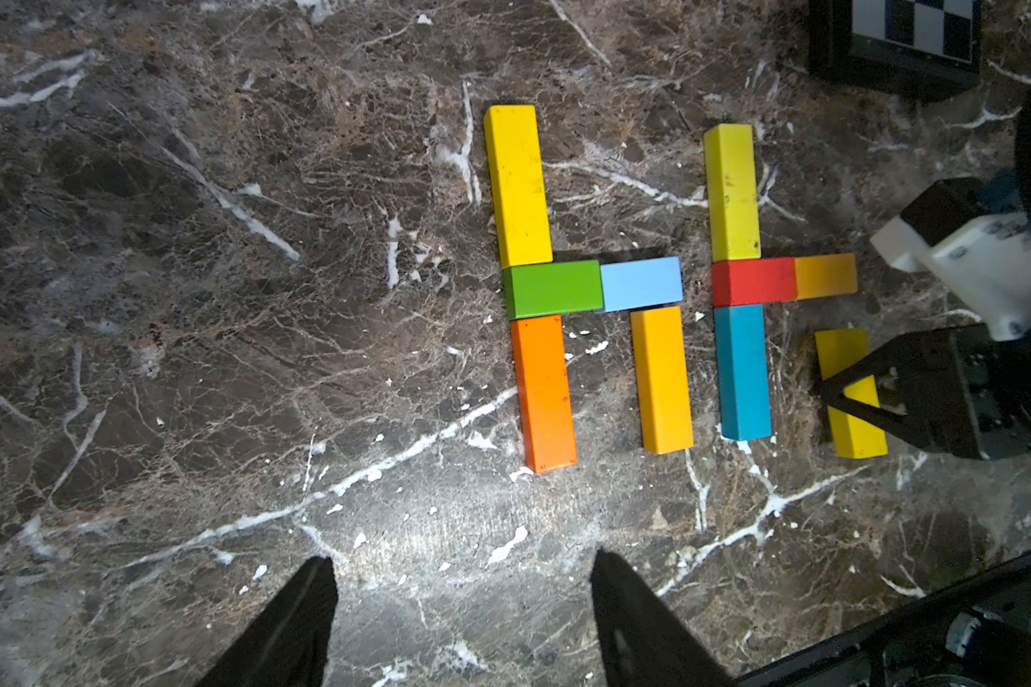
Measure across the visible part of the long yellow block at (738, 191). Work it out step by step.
Actual size: about 3.4 cm
Endpoints: (707, 194), (756, 190)
Size in pixels = sqrt((756 - 707)^2 + (194 - 190)^2) = 49 px
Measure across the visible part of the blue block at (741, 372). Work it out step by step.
Actual size: about 3.4 cm
Endpoints: (718, 374), (767, 371)
Size in pixels = sqrt((767 - 718)^2 + (374 - 371)^2) = 49 px
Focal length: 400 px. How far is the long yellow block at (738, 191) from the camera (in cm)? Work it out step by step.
Depth = focal length * actual size / size in pixels = 400 * 3.4 / 49 = 27.8 cm
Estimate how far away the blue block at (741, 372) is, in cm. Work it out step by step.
Depth = focal length * actual size / size in pixels = 400 * 3.4 / 49 = 27.8 cm
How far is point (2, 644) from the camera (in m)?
0.193
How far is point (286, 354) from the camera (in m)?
0.224
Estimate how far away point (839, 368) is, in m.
0.305
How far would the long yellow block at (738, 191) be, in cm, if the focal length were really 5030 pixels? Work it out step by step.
Depth = focal length * actual size / size in pixels = 5030 * 3.4 / 49 = 349.0 cm
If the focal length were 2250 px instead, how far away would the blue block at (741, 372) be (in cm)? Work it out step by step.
Depth = focal length * actual size / size in pixels = 2250 * 3.4 / 49 = 156.1 cm
